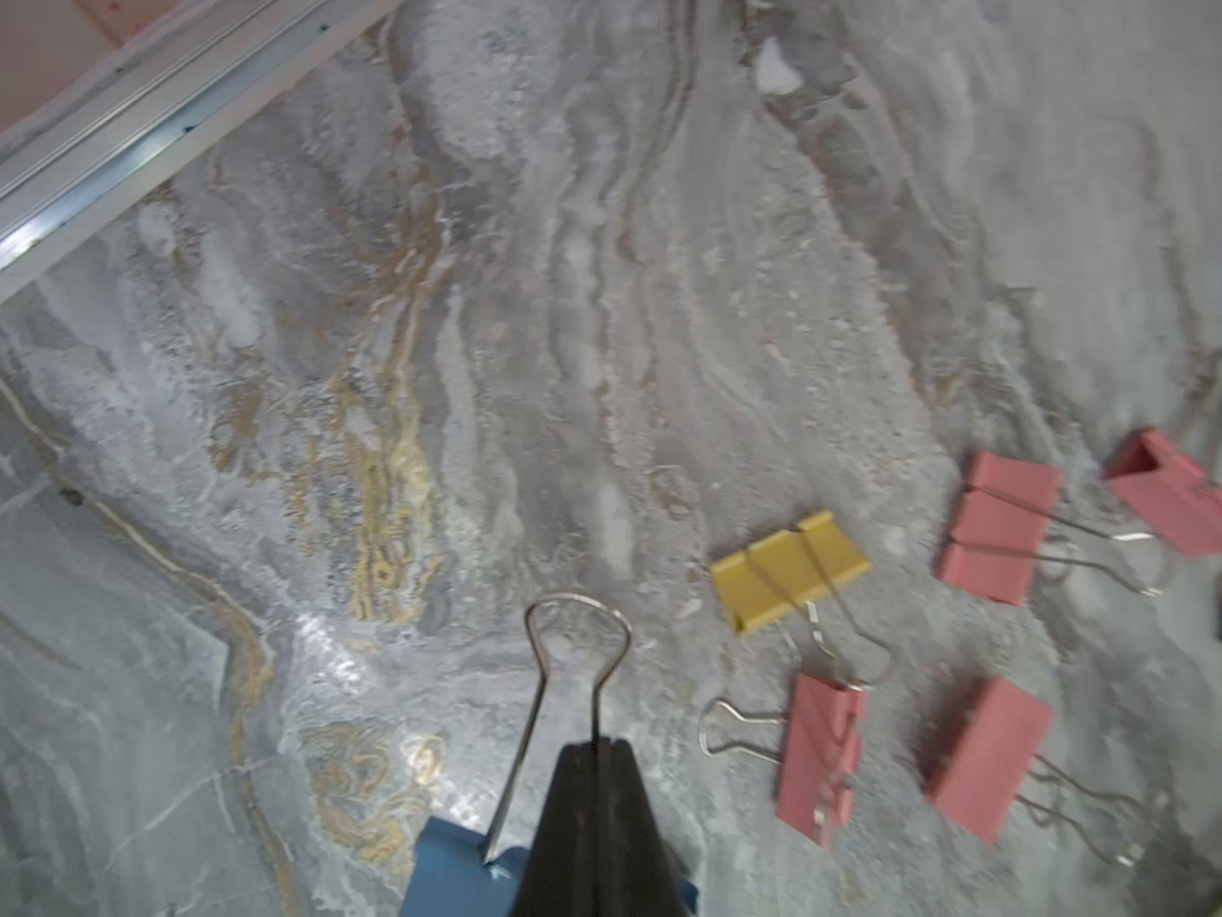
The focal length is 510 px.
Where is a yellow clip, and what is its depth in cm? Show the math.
Position in the image: (778, 558)
Opposite edges: (722, 602), (850, 540)
Span in pixels = √((850 − 722)² + (602 − 540)²) = 142 px
Physical span ≈ 5.1 cm
Depth = focal length × physical span ÷ span in pixels = 510 × 5.1 ÷ 142 = 18.3 cm
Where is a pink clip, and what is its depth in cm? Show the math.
Position in the image: (824, 743)
Opposite edges: (808, 837), (831, 682)
Span in pixels = √((831 − 808)² + (837 − 682)²) = 157 px
Physical span ≈ 5.2 cm
Depth = focal length × physical span ÷ span in pixels = 510 × 5.2 ÷ 157 = 16.9 cm
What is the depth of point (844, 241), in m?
0.202
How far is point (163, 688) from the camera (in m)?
0.170
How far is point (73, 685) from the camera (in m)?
0.167
